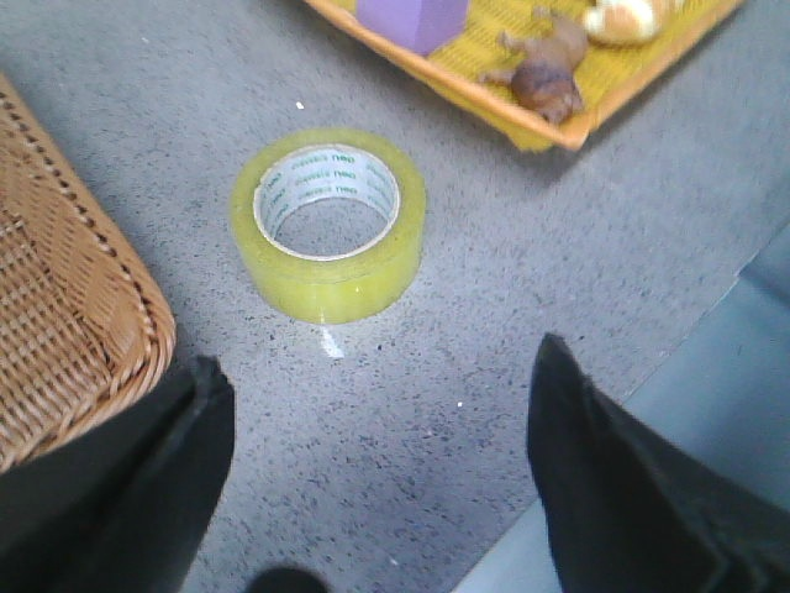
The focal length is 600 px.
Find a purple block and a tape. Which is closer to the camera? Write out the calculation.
Purple block: at (421, 25), depth: about 42.4 cm
Tape: at (314, 166), depth: about 37.0 cm
Depths: 37.0 < 42.4
Closer: tape
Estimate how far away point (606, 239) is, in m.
0.381
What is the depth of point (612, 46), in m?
0.465
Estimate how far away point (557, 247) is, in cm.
37.8
